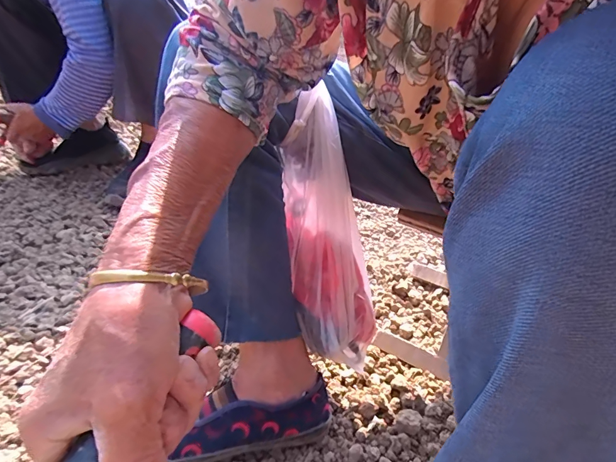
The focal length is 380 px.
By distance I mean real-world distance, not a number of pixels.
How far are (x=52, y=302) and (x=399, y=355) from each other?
553 mm

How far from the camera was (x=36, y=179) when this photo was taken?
1.06 metres

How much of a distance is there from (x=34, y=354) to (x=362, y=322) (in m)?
0.45

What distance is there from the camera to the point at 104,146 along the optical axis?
4.113ft

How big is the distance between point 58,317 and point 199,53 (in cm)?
51.3

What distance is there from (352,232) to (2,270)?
64.4 cm

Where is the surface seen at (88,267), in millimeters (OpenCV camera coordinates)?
(-406, 69, 730)

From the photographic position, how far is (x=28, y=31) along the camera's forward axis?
1.00m

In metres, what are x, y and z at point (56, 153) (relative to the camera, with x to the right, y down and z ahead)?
(-0.710, -0.218, 1.118)

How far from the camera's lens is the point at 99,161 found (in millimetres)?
1222

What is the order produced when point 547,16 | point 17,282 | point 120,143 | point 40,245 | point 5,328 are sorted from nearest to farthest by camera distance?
1. point 547,16
2. point 5,328
3. point 17,282
4. point 40,245
5. point 120,143

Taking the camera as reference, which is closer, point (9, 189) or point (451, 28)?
point (451, 28)

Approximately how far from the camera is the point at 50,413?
17.6 centimetres

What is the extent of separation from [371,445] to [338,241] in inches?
9.74

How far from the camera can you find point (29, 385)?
1.640 feet

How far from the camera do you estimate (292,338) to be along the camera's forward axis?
43.7cm

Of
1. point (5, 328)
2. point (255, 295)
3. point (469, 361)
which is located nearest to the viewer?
point (469, 361)

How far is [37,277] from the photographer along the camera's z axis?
26.90 inches

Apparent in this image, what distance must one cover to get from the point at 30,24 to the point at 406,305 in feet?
3.74

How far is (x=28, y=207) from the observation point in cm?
90.9

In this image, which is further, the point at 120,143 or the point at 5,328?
the point at 120,143

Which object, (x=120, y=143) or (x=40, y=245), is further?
(x=120, y=143)

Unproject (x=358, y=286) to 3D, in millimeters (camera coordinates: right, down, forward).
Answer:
(60, 66, 449)
